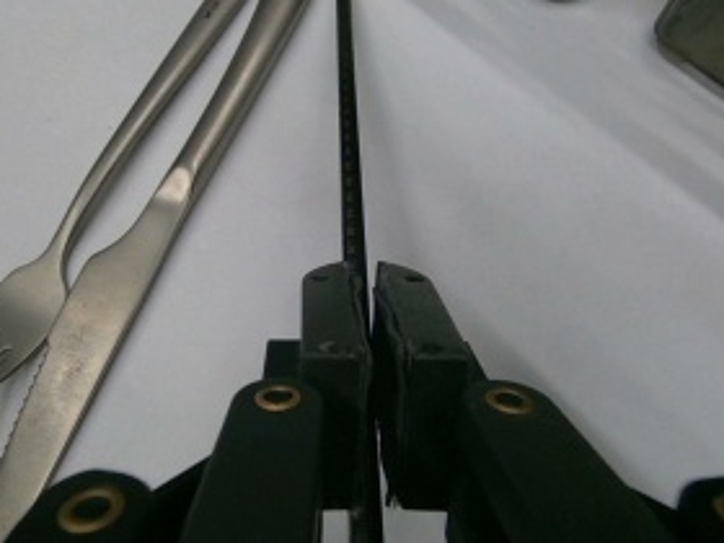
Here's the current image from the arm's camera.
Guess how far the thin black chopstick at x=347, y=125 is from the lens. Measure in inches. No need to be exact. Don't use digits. Six inches
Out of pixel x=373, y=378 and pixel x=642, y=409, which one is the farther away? Pixel x=642, y=409
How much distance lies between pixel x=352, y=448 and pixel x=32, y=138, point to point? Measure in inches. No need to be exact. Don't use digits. Six inches
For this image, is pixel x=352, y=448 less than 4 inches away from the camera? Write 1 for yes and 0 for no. 1
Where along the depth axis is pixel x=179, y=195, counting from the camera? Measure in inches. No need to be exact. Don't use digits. Six inches
